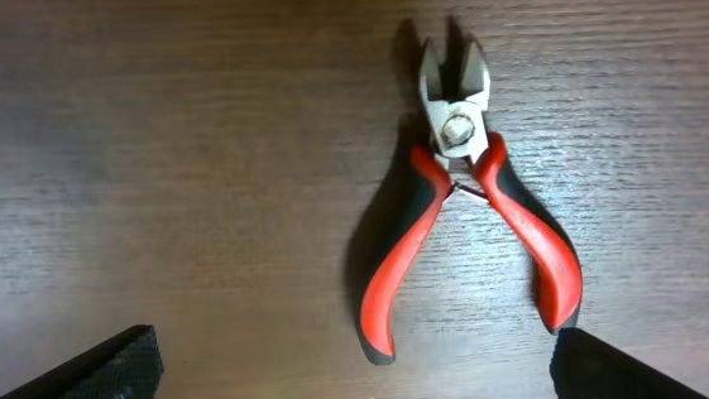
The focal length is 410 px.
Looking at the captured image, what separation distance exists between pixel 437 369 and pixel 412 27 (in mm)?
133

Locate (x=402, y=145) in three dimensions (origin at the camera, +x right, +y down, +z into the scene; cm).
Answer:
(1.3, -1.5, 11.5)

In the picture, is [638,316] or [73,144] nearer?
[73,144]

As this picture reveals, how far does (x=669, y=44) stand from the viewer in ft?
0.341

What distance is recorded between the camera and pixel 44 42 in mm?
96

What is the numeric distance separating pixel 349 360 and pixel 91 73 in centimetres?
13.0

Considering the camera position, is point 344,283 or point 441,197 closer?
point 441,197

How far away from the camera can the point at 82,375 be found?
7.0 cm

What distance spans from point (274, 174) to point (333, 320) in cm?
6.2

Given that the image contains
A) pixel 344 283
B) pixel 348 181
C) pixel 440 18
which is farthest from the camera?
pixel 344 283

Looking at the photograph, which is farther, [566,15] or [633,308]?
[633,308]

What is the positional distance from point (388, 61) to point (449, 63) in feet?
0.051

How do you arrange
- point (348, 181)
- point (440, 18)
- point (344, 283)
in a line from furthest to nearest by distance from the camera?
point (344, 283) → point (348, 181) → point (440, 18)

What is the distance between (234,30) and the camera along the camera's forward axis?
97 mm

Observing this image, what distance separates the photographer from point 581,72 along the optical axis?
0.350 ft

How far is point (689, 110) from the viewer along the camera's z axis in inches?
4.48

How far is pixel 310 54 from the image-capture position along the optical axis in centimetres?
10.1

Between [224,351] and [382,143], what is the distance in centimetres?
10.3

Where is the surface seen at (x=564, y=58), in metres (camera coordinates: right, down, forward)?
(0.054, -0.036, 0.105)

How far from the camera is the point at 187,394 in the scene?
169mm

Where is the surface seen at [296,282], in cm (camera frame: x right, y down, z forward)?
(-2.0, 2.8, 13.9)

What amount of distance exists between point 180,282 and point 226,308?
0.062 ft

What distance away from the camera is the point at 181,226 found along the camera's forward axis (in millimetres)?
125
